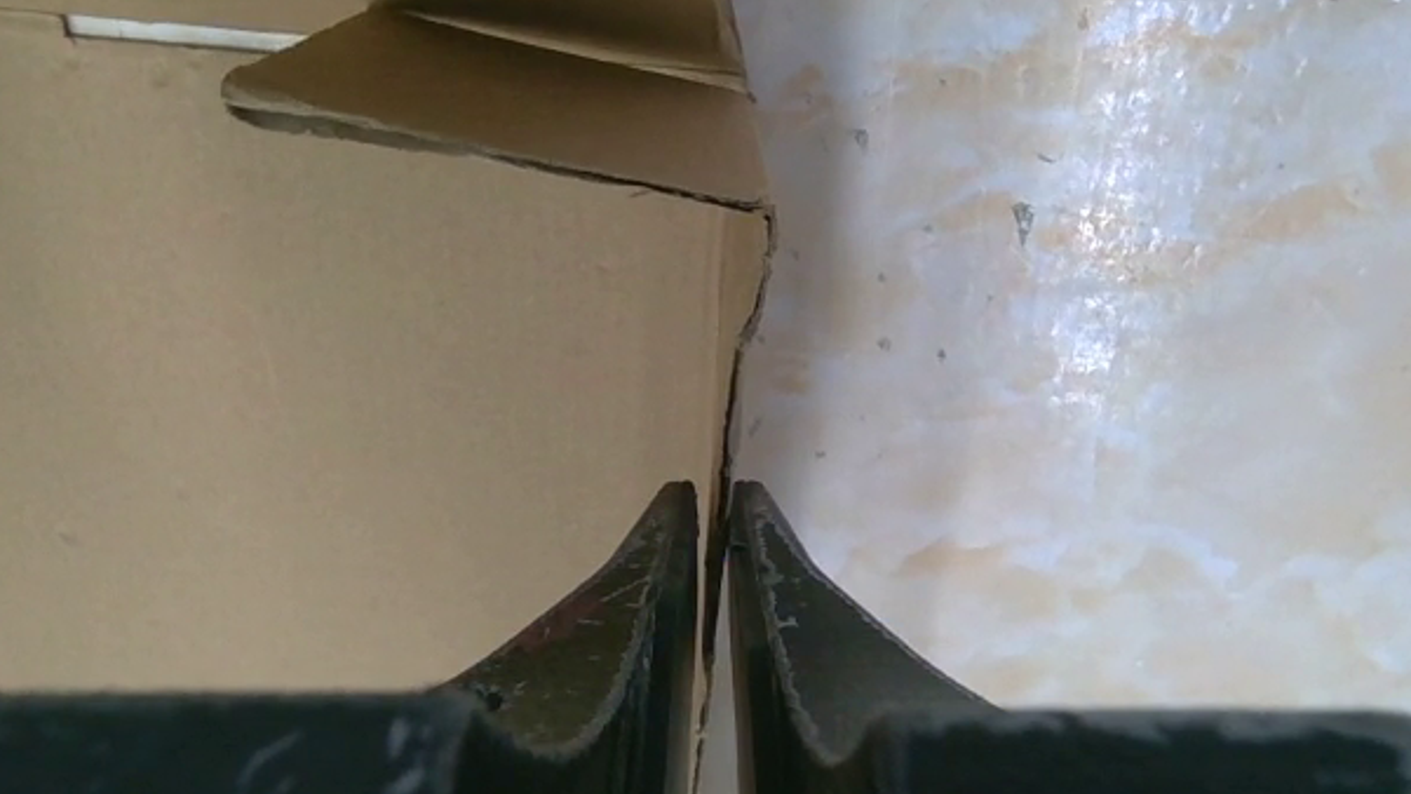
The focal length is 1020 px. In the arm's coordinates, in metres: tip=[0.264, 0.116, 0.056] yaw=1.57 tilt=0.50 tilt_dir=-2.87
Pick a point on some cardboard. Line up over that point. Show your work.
Cardboard: pixel (245, 337)
Going straight down, the gripper lands at: (751, 384)
Error right in the picture ≈ -0.100 m
Error up in the picture ≈ 0.004 m
Picture right, in the arm's axes = (cos(yaw), sin(yaw)) = (cos(1.57), sin(1.57)) = (0.001, 1.000)
Picture up, in the arm's axes = (-sin(yaw), cos(yaw)) = (-1.000, 0.001)
Move = error right × picture right + error up × picture up = -0.100 × (0.001, 1.000) + 0.004 × (-1.000, 0.001) = (-0.004, -0.100) m
Goal = tip + move = (0.264, 0.116) + (-0.004, -0.100) = (0.260, 0.016) m
Distance to move = √((-0.004)² + (-0.100)²) = 0.100 m
Lined up before moving (within 0.02 m)? 0.100 ≥ 0.02, so no
